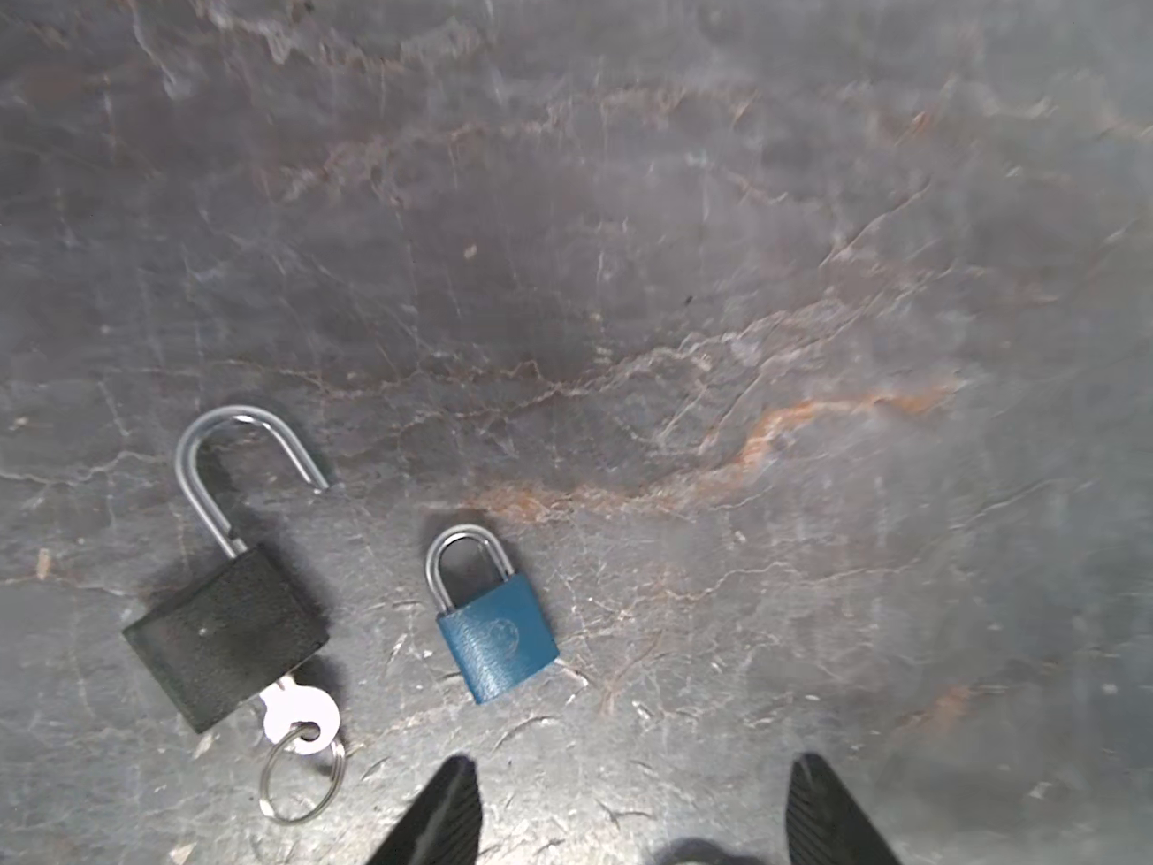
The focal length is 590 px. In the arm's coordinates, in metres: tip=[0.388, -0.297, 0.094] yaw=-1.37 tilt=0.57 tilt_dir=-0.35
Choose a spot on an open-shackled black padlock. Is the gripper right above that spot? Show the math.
Open-shackled black padlock: pixel (226, 639)
Going straight down, the gripper lands at: (542, 661)
Error right in the image ≈ -0.073 m
Error up in the image ≈ 0.013 m
Image right, in the arm's axes = (cos(yaw), sin(yaw)) = (cos(-1.37), sin(-1.37)) = (0.199, -0.980)
Image up, in the arm's axes = (-sin(yaw), cos(yaw)) = (0.980, 0.199)
Move = error right · image right + error up · image up = -0.073 · (0.199, -0.980) + 0.013 · (0.980, 0.199) = (-0.002, 0.074) m
Target = tip + move = (0.388, -0.297) + (-0.002, 0.074) = (0.386, -0.223) m
Length of the move = √((-0.002)² + 0.074²) = 0.074 m
Lined up (within 0.02 m)? 0.074 ≥ 0.02, so no
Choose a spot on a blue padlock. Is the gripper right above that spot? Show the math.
Blue padlock: pixel (498, 635)
Going straight down, the gripper lands at: (542, 661)
Error right in the image ≈ -0.012 m
Error up in the image ≈ 0.008 m
Image right, in the arm's axes = (cos(yaw), sin(yaw)) = (cos(-1.37), sin(-1.37)) = (0.199, -0.980)
Image up, in the arm's axes = (-sin(yaw), cos(yaw)) = (0.980, 0.199)
Move = error right · image right + error up · image up = -0.012 · (0.199, -0.980) + 0.008 · (0.980, 0.199) = (0.005, 0.013) m
Target = tip + move = (0.388, -0.297) + (0.005, 0.013) = (0.393, -0.284) m
Length of the move = √(0.005² + 0.013²) = 0.014 m
Lined up (within 0.02 m)? 0.014 < 0.02, so yes
